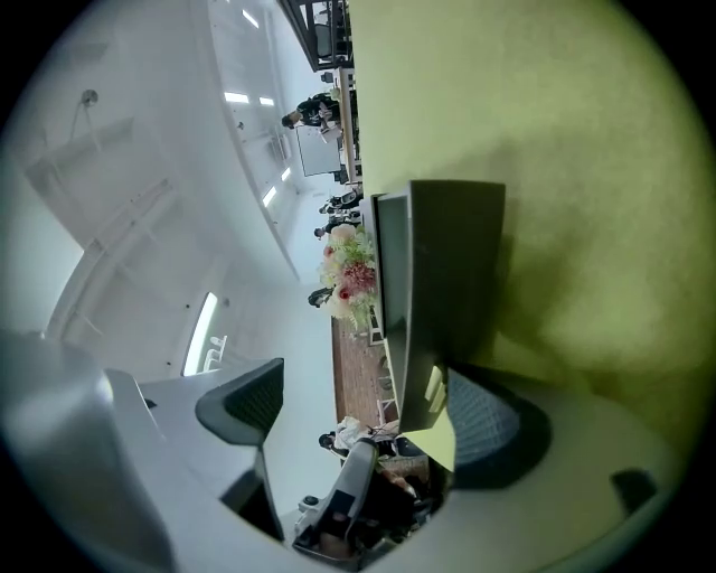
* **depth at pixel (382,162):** 0.28 metres
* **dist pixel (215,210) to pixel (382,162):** 3.04 metres
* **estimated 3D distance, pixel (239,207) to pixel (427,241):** 2.98 metres
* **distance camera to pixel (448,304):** 0.07 metres
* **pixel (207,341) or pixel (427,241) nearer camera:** Pixel (427,241)
